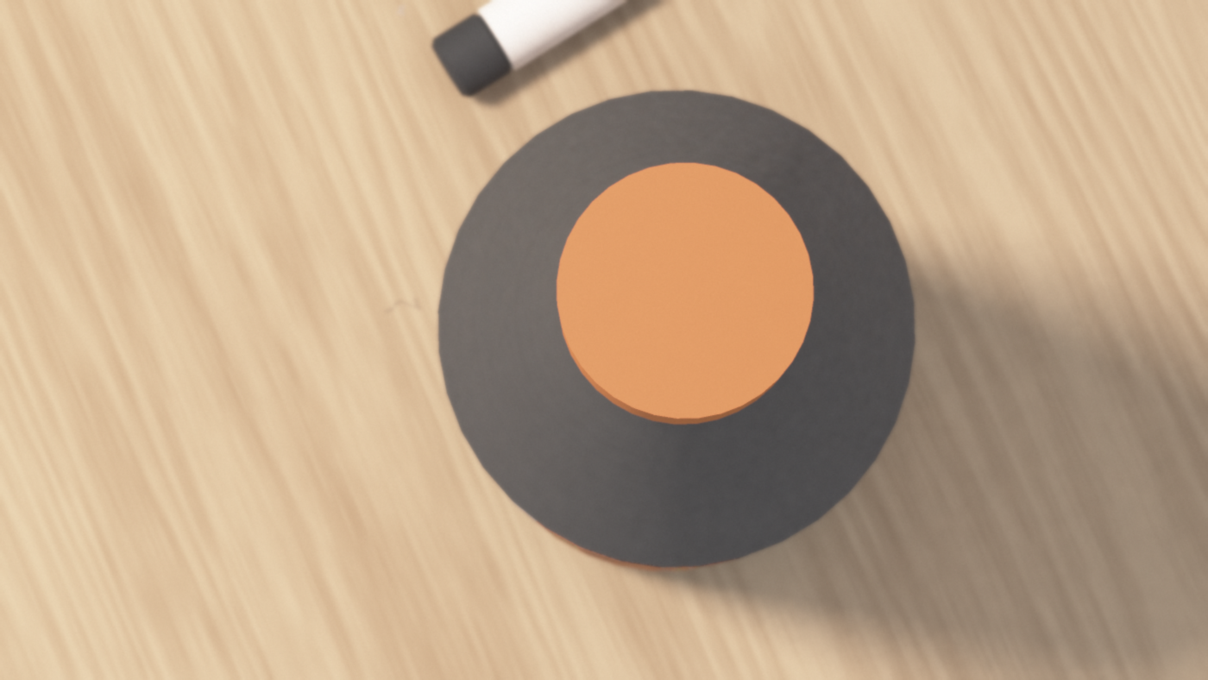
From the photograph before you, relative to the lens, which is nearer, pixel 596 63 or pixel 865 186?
pixel 865 186

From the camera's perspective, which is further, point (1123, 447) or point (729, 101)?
point (1123, 447)

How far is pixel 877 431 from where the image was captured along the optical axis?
0.42m

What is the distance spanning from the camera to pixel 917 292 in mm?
539

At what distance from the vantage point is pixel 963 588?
0.54 meters

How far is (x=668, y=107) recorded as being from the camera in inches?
16.44

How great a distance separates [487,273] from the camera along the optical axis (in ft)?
1.35

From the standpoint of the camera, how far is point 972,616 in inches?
21.04

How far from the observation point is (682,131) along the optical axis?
40.9 cm

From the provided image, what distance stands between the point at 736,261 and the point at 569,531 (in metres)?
0.06

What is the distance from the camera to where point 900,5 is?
54.3 centimetres

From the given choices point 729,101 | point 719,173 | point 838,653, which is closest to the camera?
point 719,173

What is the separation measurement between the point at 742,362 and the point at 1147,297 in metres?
0.19

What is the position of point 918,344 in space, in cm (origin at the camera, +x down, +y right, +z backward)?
(0.1, 5.3, -53.8)

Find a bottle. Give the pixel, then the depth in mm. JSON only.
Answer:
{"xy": [676, 329], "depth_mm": 370}

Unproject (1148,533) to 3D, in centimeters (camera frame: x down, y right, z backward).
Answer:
(3.3, 9.2, -53.6)

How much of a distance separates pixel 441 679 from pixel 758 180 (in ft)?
0.53

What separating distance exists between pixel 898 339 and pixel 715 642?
13.0 cm
